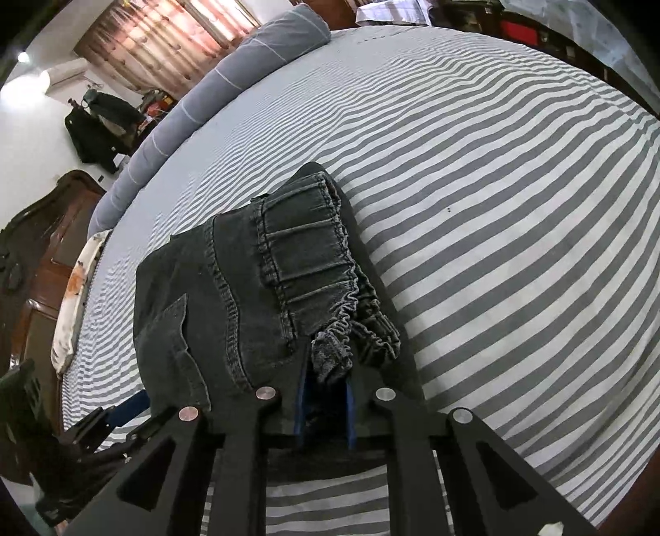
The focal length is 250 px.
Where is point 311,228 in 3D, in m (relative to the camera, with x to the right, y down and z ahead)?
(-0.008, -0.027, 0.136)

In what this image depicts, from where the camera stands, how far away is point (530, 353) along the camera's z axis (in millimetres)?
85

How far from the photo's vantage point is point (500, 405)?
0.083m

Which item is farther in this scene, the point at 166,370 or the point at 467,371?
the point at 166,370

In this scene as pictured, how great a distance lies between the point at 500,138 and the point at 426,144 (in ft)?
0.205

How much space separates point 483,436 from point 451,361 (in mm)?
54

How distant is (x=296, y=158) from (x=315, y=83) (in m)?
0.263

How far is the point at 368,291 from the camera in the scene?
0.391ft

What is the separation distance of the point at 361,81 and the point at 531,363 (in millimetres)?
385

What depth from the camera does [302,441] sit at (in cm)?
6.1

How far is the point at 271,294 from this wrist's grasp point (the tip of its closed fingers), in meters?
0.041

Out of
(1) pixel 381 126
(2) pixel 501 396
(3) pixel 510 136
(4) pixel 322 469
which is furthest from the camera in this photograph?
(1) pixel 381 126

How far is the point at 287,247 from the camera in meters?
0.135

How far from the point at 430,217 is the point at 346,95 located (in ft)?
0.835

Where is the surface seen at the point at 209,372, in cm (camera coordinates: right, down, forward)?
(-7.0, 5.6, 13.2)

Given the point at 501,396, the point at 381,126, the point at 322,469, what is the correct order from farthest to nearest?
the point at 381,126, the point at 322,469, the point at 501,396

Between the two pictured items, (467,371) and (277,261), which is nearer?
(467,371)

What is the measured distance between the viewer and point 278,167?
0.832 ft

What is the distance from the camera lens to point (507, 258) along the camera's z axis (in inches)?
4.26

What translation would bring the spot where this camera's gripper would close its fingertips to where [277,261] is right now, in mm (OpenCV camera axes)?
(-28, -46, 5)

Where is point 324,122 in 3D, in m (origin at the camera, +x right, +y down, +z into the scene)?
(-0.003, -0.186, 0.261)

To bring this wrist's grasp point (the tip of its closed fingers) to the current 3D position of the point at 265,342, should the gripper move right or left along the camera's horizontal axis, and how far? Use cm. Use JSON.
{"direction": "left", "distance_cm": 3.2}

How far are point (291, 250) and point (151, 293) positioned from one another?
13.8cm

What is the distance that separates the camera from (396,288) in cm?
13.2

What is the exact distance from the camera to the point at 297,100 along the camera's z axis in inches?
13.91

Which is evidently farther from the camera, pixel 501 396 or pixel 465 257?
pixel 465 257

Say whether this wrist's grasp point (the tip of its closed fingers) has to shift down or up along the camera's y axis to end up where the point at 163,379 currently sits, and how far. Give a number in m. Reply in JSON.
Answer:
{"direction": "down", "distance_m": 0.035}
